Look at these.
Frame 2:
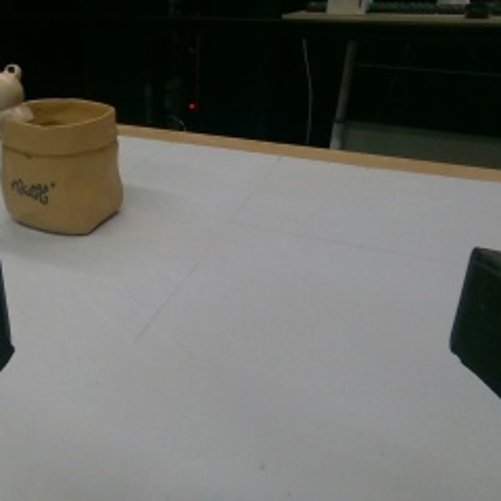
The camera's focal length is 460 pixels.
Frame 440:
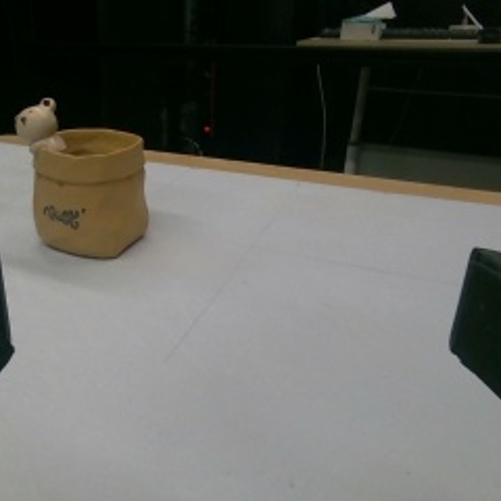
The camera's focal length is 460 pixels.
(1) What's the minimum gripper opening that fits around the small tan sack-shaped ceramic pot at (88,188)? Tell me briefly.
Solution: Somewhere near 3.0 inches.
